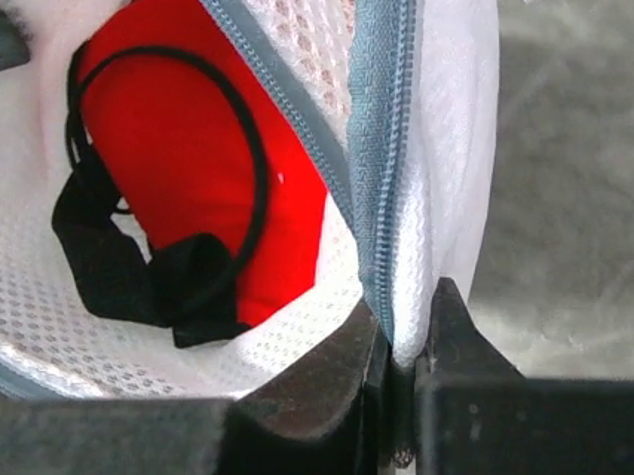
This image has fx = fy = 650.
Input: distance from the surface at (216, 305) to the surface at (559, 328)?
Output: Around 12.5 cm
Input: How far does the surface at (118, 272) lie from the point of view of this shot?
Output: Around 21.3 cm
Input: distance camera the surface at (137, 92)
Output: Around 21.4 cm
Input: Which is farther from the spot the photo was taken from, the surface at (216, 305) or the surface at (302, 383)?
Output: The surface at (216, 305)
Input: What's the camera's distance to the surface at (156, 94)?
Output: Around 21.4 cm
